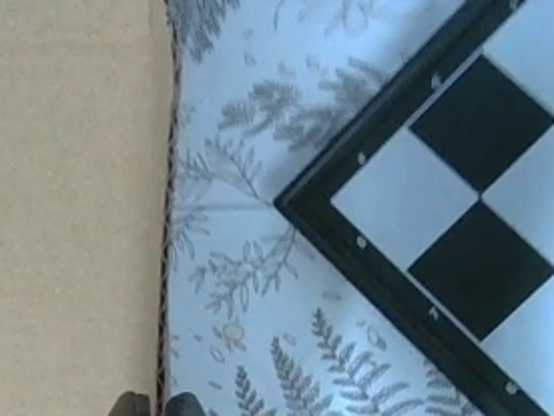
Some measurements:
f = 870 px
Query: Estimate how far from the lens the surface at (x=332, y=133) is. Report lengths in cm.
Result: 33.9cm
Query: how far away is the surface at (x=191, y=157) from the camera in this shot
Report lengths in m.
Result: 0.347m
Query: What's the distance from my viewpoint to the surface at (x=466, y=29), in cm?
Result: 31.6cm
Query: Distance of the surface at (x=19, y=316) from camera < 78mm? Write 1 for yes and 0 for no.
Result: 0
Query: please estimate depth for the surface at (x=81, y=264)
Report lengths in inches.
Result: 6.3in
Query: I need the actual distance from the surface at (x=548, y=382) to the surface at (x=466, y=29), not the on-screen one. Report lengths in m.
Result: 0.123m
